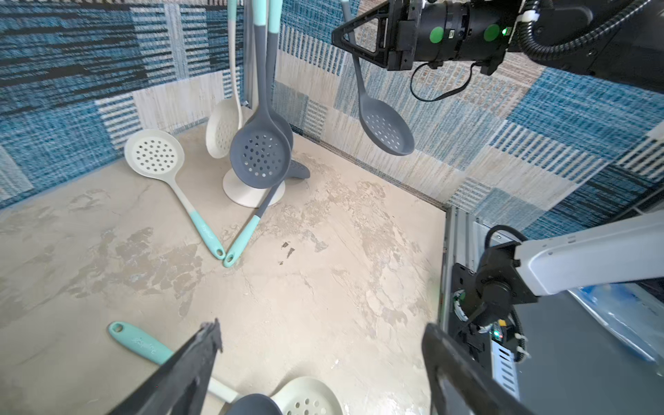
1. How far forward must the end effector still travel before its fingertips come level with the handle seen at column 240, row 242 (centimetres)? A rough figure will do.
Approx. 28 cm.
2. Right or left: which way to slide the gripper toward the handle seen at column 240, row 242?
Left.
